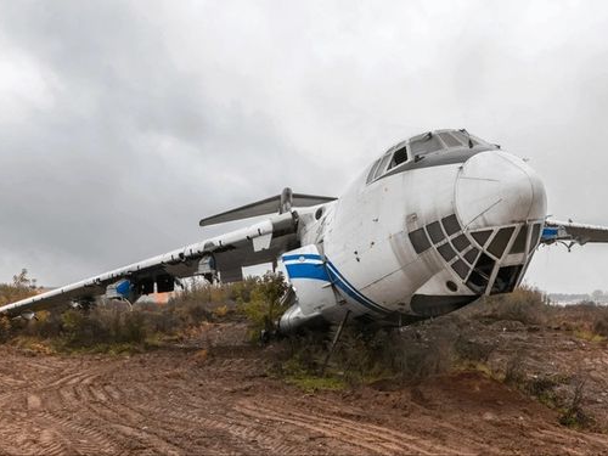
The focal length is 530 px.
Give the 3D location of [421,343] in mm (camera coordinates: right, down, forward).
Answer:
(2749, 2706, 12296)

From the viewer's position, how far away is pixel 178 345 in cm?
1728

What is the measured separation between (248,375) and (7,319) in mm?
12803

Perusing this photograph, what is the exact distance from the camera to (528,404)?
7566 mm

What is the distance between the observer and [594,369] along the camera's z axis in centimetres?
1119

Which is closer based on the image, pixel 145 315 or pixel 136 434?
pixel 136 434

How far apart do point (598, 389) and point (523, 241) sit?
421cm

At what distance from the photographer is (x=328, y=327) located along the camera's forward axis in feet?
40.6

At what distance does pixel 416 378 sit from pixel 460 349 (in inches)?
79.7

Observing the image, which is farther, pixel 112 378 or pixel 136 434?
pixel 112 378

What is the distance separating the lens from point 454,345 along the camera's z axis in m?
10.3

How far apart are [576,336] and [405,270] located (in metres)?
11.8

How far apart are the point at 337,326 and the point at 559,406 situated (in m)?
5.14

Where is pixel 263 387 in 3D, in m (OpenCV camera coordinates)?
(-0.71, 2.79, 9.20)

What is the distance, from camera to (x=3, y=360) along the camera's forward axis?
545 inches

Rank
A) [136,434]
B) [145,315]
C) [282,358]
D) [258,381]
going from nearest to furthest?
[136,434], [258,381], [282,358], [145,315]

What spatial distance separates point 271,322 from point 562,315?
1501cm

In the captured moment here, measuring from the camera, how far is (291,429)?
6.27 metres

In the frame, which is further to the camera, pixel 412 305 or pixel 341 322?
pixel 341 322

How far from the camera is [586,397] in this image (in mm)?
8484

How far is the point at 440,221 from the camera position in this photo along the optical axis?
730 centimetres

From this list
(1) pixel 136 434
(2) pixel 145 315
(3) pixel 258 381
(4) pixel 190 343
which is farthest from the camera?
(2) pixel 145 315

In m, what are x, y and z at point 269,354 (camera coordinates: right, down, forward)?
(-0.85, 3.10, 12.87)
